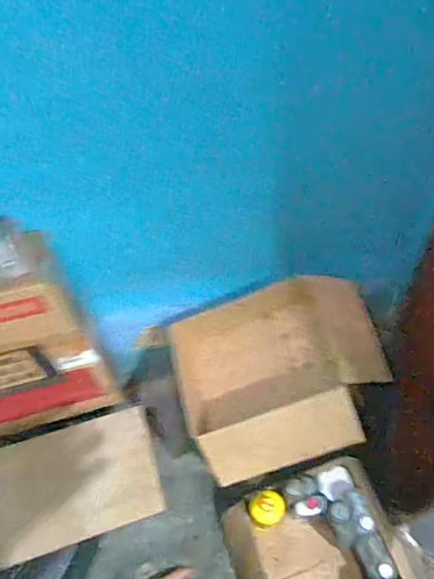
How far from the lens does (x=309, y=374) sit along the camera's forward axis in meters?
1.388

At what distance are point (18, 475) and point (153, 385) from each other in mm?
424

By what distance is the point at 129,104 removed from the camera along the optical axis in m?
1.108

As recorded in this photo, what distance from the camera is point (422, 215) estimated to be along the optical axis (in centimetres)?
118.4

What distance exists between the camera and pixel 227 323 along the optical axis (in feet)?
4.765

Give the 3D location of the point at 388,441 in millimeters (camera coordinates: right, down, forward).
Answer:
(479, 425, 1268)

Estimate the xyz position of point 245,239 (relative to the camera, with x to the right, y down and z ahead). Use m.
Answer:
(0.089, -0.133, 1.414)

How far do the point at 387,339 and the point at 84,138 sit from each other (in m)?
0.876

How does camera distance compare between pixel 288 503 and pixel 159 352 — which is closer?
pixel 288 503

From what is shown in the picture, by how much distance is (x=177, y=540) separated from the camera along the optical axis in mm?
1353

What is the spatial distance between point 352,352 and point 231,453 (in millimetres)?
441

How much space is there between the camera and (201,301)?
1.439m

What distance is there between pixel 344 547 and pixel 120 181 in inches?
43.87

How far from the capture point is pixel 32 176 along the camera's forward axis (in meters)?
1.059

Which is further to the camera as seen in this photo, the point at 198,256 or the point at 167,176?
the point at 198,256

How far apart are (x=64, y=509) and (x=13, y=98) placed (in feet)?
3.274

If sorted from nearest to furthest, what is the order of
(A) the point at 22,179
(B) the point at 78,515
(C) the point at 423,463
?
(A) the point at 22,179, (C) the point at 423,463, (B) the point at 78,515

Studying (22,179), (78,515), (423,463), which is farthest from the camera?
(78,515)

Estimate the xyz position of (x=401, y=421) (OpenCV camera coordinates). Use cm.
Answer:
(50.6, 36.3, 125.0)

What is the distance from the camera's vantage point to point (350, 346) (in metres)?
1.342

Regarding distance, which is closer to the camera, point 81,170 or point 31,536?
point 81,170

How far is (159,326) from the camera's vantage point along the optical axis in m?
1.439

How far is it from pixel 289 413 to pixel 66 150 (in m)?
0.804
